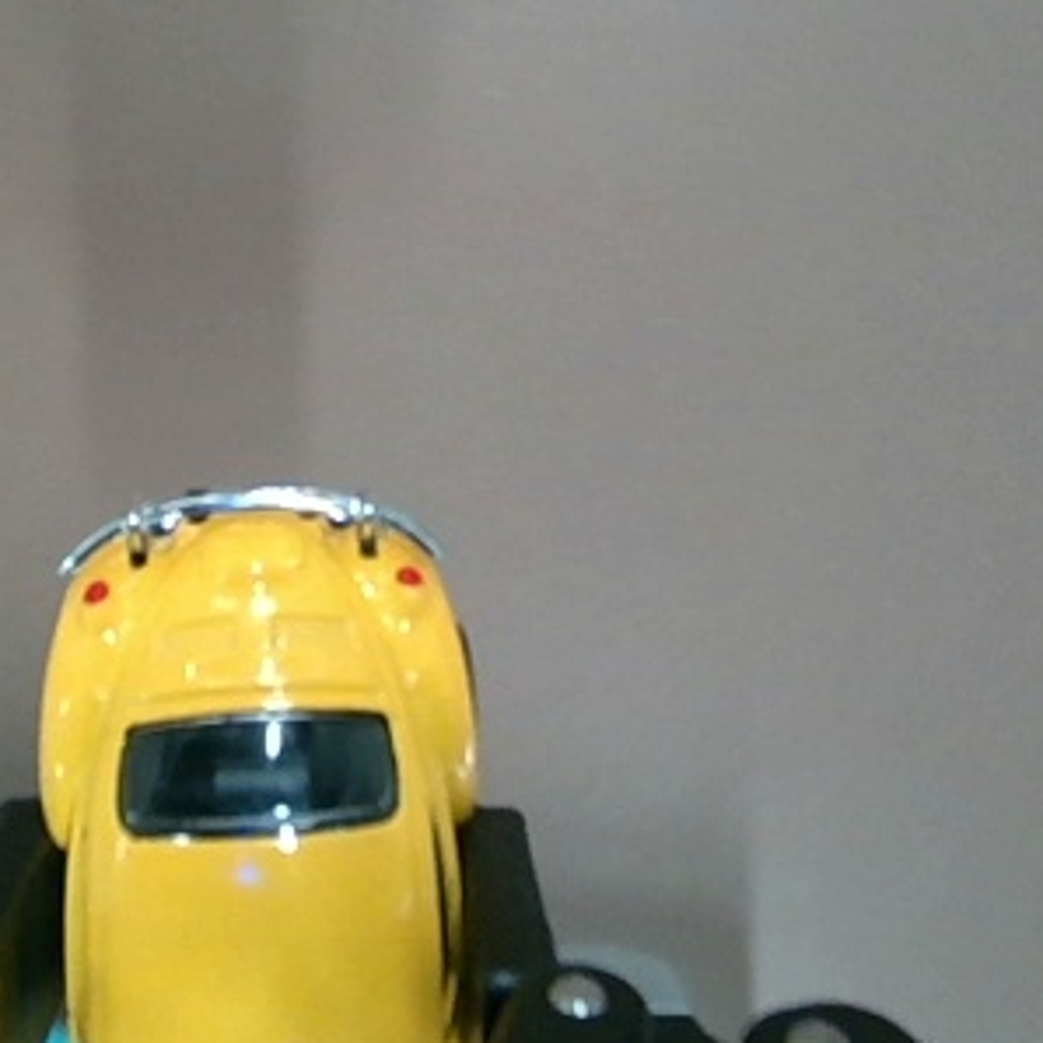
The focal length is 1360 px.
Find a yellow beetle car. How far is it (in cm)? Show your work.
Location: (260, 691)
Opposite edges: (68, 855), (456, 855)
Span in pixels = 456 - 68 = 388 px
Real span: about 3.9 cm
Depth = focal length * real span / span in pixels = 1360 * 3.9 / 388 = 13.7 cm
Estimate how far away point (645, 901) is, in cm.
32.6
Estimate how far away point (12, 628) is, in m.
0.320
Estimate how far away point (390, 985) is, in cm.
12.9
